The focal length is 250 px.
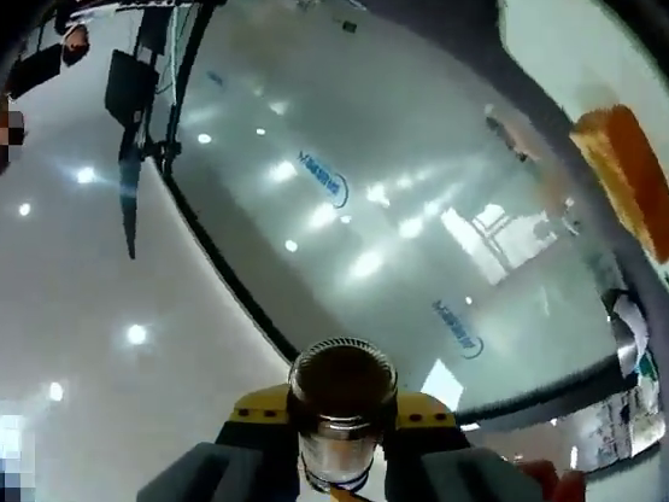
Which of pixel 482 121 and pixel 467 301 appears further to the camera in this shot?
pixel 467 301

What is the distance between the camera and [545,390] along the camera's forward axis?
0.53m

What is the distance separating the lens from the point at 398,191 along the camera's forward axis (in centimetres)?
67.1

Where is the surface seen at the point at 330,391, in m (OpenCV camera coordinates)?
(-0.002, 0.047, 0.076)

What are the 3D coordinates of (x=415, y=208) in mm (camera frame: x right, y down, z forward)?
(217, -117, 659)

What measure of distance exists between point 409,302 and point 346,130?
0.56 m

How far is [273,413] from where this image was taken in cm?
7.4

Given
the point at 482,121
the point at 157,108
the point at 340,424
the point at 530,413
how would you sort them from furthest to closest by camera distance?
the point at 157,108
the point at 530,413
the point at 482,121
the point at 340,424

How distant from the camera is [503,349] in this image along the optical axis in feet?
2.01

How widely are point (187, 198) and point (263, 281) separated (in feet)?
2.91

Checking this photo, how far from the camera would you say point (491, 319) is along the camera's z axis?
0.62 meters

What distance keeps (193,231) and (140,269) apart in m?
0.45

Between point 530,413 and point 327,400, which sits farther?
point 530,413

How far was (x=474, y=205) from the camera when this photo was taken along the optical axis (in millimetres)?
558

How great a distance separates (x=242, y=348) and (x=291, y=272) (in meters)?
0.62

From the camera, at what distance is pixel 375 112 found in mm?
620

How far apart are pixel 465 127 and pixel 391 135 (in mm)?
202

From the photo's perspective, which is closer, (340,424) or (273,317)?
(340,424)

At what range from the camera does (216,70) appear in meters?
0.92

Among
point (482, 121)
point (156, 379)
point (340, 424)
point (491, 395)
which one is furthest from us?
point (156, 379)

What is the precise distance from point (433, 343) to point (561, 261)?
0.49 meters

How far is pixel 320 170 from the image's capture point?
0.80 metres

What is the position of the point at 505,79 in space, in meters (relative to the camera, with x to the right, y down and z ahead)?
(0.288, -0.304, 0.289)
